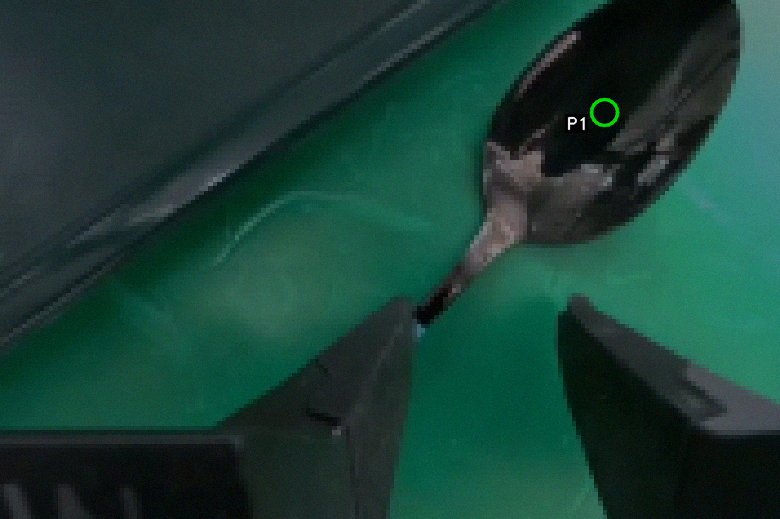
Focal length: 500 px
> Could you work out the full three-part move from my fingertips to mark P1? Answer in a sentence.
The move is 0.023 m to the right, 0.044 m up and 0.014 m forward.
